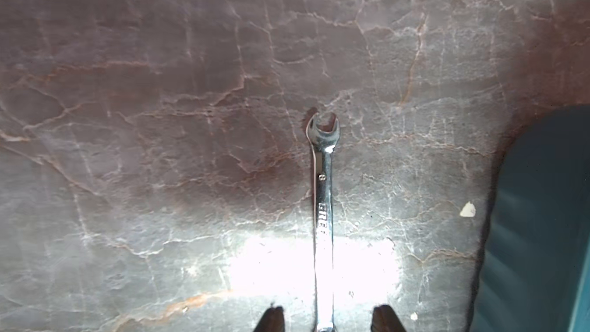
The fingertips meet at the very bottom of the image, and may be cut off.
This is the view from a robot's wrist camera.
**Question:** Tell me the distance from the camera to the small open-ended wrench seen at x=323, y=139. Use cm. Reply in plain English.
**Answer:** I'd estimate 14.5 cm.

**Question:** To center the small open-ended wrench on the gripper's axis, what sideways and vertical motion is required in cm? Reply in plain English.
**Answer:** 0.2 cm to the left and 2.8 cm up, roughly.

